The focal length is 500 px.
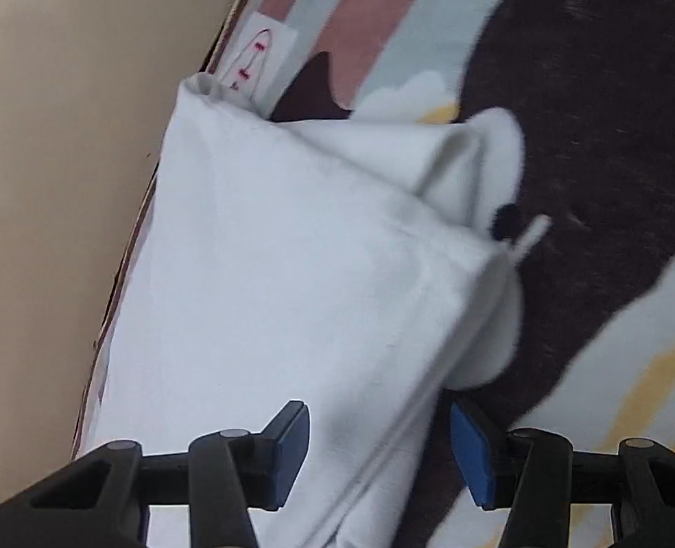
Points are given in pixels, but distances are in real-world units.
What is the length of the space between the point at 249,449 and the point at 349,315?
0.219ft

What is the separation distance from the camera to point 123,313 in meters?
0.443

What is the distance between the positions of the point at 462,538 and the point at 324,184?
13.0cm

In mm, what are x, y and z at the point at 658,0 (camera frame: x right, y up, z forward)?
(99, 88, 118)

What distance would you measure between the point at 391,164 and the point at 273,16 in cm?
22.7

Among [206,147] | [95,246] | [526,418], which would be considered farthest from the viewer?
[95,246]

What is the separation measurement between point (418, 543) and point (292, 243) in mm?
117

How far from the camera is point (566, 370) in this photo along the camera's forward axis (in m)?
0.128

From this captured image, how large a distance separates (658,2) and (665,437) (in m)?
0.130

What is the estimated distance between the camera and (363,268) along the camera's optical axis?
6.17 inches

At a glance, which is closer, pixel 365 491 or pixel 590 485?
pixel 590 485

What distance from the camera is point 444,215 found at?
16.5 centimetres

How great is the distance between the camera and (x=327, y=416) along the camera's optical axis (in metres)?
0.157

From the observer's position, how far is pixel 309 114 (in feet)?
0.854

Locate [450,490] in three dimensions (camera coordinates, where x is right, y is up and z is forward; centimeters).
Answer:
(3.5, -6.9, 14.9)

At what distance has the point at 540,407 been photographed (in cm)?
13.2

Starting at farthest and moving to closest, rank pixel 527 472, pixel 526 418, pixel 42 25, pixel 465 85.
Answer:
1. pixel 42 25
2. pixel 465 85
3. pixel 526 418
4. pixel 527 472

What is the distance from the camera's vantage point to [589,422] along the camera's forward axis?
120 millimetres

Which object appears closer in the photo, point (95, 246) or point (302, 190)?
point (302, 190)

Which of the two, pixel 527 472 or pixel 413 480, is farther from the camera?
pixel 413 480

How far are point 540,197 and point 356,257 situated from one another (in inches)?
2.40

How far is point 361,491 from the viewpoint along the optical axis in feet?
0.519

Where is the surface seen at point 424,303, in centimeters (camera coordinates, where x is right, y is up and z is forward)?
(2.4, -0.8, 13.7)
